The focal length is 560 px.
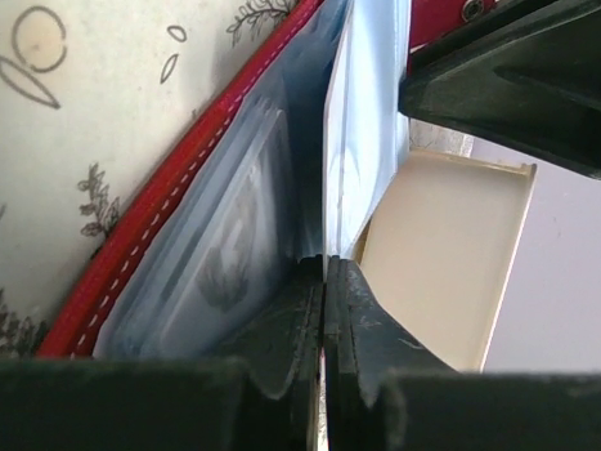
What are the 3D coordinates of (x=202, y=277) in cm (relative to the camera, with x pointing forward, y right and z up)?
(10.4, -1.8, -0.9)

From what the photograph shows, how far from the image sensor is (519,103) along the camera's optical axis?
0.18 m

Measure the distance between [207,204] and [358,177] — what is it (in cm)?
7.7

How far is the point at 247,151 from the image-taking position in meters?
0.11

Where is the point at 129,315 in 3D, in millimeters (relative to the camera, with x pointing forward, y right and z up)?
(89, -27, -14)

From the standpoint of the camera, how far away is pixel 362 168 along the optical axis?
0.17 metres

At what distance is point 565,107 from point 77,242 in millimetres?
169

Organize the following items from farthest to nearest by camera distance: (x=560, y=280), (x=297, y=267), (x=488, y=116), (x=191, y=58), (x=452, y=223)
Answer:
(x=560, y=280)
(x=452, y=223)
(x=488, y=116)
(x=297, y=267)
(x=191, y=58)

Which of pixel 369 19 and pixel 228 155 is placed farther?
pixel 369 19

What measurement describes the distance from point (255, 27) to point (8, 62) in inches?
2.18

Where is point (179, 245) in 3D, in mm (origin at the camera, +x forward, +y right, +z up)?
(95, -20, -3)

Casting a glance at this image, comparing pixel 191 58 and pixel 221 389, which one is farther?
pixel 191 58

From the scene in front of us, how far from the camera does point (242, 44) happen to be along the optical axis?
0.10m

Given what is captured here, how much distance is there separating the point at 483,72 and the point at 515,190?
1.98 inches

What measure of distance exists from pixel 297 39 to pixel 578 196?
2.325 feet

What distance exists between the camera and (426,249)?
22.4 centimetres

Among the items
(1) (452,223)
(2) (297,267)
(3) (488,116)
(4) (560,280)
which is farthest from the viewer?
(4) (560,280)

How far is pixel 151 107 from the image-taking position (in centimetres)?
8.5

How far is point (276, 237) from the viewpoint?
0.13 metres

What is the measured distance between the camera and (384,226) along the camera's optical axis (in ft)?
0.77

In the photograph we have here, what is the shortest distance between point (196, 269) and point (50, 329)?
0.093ft

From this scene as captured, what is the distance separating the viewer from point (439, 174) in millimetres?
220

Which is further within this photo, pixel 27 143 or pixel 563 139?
pixel 563 139
